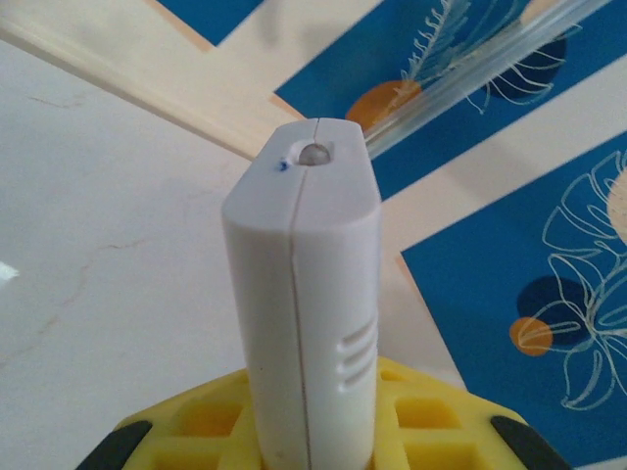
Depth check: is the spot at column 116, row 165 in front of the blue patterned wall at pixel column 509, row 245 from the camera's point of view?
yes
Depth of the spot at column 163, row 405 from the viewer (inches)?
The spot at column 163, row 405 sits about 3in away.
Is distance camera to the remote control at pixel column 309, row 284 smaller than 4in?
yes
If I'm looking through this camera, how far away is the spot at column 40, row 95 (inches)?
Approximately 15in.
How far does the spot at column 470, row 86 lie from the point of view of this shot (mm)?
Looks like 733mm.
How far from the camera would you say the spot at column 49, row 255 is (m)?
Estimated at 0.31m.
